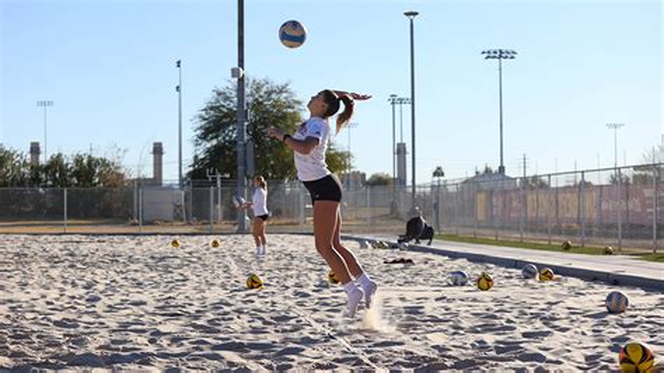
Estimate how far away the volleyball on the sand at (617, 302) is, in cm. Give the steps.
Endpoints: (605, 302), (629, 302)
True span: about 21.4 cm
Span in pixels = 629 - 605 = 24 px
Focal length: about 1010 px
Distance = focal length * true span / span in pixels = 1010 * 21.4 / 24 = 900.6 cm
